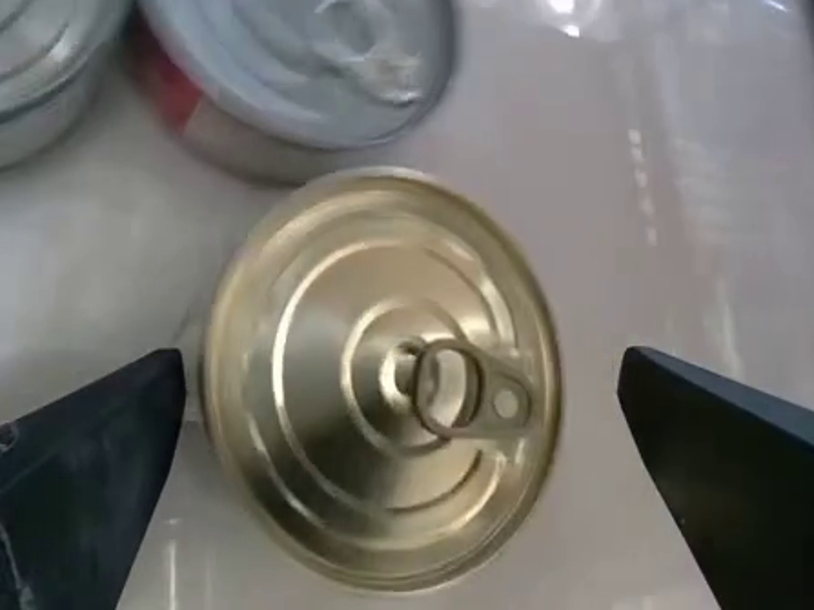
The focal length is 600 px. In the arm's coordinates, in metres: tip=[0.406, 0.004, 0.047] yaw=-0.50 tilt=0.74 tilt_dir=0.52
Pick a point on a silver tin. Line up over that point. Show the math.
Silver tin: at (310, 39)
Going straight down, the gripper lands at: (307, 400)
Error right in the picture ≈ -0.015 m
Error up in the picture ≈ 0.082 m
Picture right, in the arm's axes = (cos(yaw), sin(yaw)) = (cos(-0.50), sin(-0.50)) = (0.878, -0.479)
Picture up, in the arm's axes = (-sin(yaw), cos(yaw)) = (0.479, 0.878)
Move = error right · picture right + error up · picture up = -0.015 · (0.878, -0.479) + 0.082 · (0.479, 0.878) = (0.026, 0.079) m
New position = tip + move = (0.406, 0.004) + (0.026, 0.079) = (0.432, 0.083) m
Distance to move = √(0.026² + 0.079²) = 0.083 m
Lined up to begin with (within 0.02 m)? 0.083 ≥ 0.02, so no
